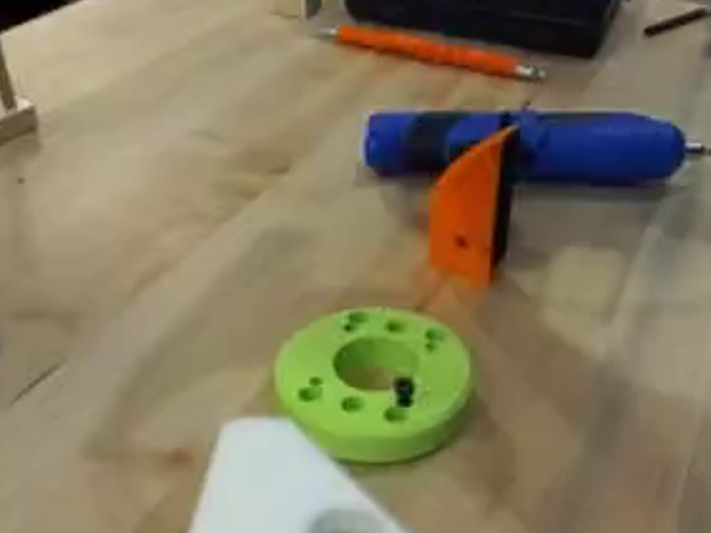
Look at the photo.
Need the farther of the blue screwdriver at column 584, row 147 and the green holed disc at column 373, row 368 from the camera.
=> The blue screwdriver
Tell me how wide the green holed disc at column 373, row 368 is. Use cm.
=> About 8.4 cm
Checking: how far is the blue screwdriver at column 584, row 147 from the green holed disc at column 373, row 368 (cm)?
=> About 22.5 cm
